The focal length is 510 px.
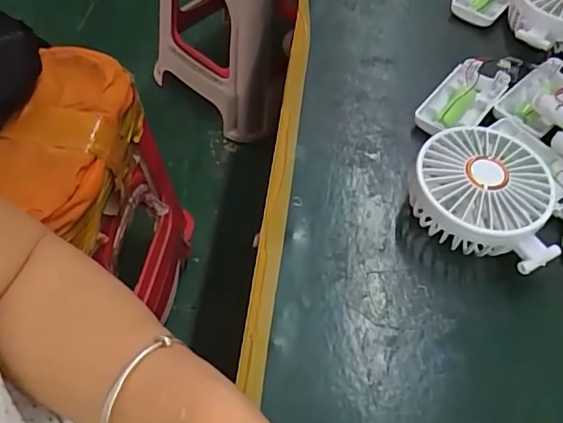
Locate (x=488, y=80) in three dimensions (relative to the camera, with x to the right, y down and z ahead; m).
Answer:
(0.177, -0.113, 0.443)

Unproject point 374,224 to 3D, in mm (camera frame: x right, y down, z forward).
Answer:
(66, 8, 376)

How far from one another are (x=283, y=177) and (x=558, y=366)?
0.216 meters

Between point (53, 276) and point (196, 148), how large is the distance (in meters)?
1.064

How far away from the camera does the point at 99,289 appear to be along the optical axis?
0.320m

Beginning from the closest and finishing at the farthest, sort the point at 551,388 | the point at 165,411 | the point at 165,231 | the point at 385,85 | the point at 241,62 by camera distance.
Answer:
the point at 165,411, the point at 551,388, the point at 385,85, the point at 165,231, the point at 241,62

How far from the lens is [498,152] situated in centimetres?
36.6

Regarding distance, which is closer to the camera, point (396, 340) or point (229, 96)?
point (396, 340)

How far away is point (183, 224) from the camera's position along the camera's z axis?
3.360 feet

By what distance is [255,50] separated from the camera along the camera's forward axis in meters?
1.125

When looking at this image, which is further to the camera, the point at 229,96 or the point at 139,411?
the point at 229,96

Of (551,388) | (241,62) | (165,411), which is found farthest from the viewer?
(241,62)

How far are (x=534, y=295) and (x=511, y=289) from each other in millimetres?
15

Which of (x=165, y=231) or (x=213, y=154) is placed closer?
(x=165, y=231)

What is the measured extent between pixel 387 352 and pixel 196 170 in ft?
3.552

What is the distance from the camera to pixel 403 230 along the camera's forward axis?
38.5cm

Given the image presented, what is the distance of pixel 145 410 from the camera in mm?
258

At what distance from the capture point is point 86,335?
0.960ft

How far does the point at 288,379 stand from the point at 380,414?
0.056 metres

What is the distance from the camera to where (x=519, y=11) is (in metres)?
0.483

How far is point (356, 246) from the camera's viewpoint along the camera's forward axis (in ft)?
1.208

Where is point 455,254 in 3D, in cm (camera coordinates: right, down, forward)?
(11.8, 2.9, 36.2)

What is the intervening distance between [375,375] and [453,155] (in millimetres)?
153
